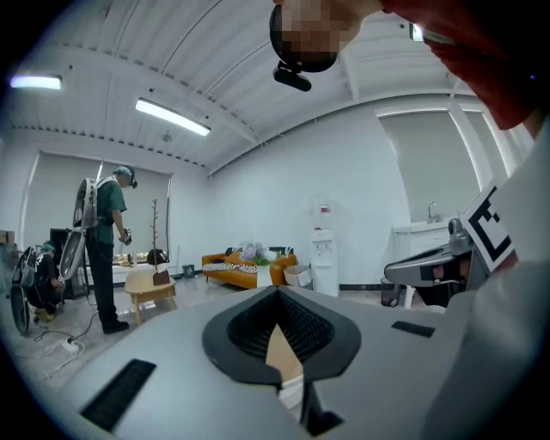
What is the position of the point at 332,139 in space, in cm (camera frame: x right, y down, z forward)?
(87.4, -125.1, 172.3)

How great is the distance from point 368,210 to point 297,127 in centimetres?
182.7

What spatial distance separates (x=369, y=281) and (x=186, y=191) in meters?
4.095

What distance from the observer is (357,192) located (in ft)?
5.101

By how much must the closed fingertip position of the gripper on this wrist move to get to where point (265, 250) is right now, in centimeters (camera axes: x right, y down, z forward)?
(-5.9, 9.6, 52.9)

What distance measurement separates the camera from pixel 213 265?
2.176m

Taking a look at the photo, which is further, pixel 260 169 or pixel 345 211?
pixel 260 169

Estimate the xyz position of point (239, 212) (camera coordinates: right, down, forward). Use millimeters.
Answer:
(-758, -168, 2675)

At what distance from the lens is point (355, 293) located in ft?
4.431

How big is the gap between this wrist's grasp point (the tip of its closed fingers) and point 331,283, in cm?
163.3

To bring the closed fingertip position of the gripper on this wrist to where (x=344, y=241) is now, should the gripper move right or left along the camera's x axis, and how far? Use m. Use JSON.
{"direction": "right", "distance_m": 0.927}

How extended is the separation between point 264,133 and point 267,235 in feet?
6.427

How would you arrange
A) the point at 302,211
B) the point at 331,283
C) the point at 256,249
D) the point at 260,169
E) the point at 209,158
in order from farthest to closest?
the point at 209,158 > the point at 260,169 > the point at 302,211 > the point at 331,283 > the point at 256,249

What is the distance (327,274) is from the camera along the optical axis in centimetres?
144.5

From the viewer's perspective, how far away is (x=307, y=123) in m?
1.935

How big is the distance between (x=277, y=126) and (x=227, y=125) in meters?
0.900

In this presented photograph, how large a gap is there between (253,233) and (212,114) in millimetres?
2134

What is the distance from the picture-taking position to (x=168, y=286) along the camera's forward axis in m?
0.897

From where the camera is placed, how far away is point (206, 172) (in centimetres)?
333.7

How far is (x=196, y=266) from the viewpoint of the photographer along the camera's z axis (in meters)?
2.854

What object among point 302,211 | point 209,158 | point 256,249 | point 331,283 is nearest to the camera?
point 256,249

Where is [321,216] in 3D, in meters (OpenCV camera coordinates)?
(0.581, -0.046, 1.574)

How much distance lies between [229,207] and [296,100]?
2471mm

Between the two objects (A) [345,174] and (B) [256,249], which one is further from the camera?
(A) [345,174]

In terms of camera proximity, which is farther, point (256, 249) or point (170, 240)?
point (170, 240)

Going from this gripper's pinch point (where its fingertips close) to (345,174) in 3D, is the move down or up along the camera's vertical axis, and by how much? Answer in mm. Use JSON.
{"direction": "up", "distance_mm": 697}

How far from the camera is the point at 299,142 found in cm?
200.6
